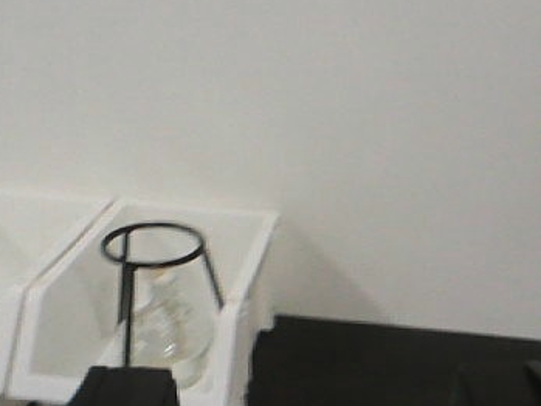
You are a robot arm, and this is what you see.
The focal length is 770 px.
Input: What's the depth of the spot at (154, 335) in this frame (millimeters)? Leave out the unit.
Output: 615
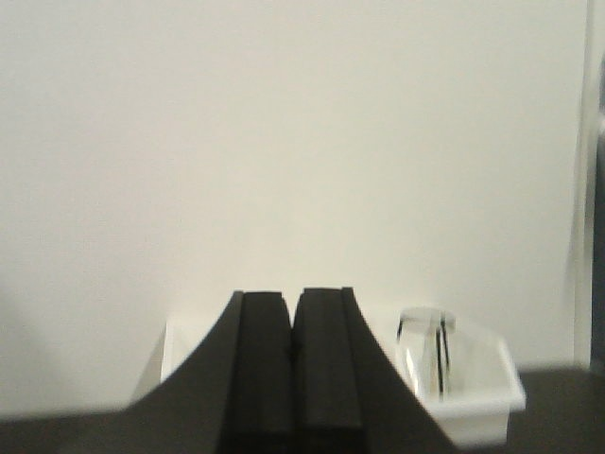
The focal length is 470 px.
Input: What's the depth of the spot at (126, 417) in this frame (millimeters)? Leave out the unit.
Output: 69
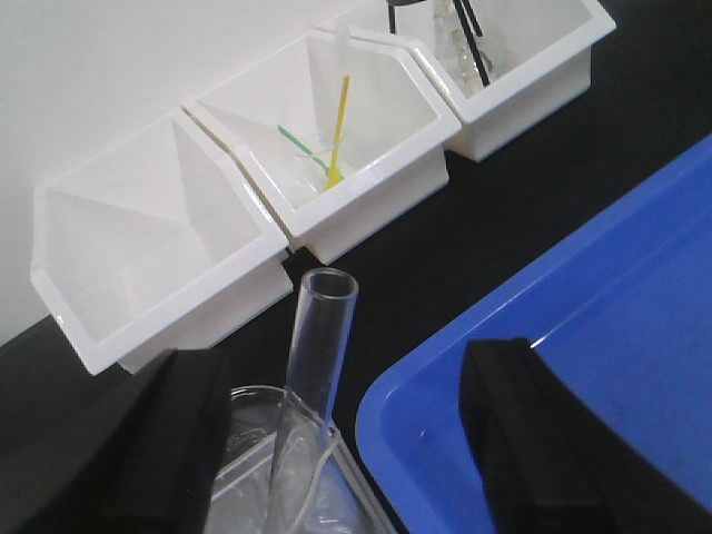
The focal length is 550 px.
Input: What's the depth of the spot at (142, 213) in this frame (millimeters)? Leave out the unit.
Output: 549
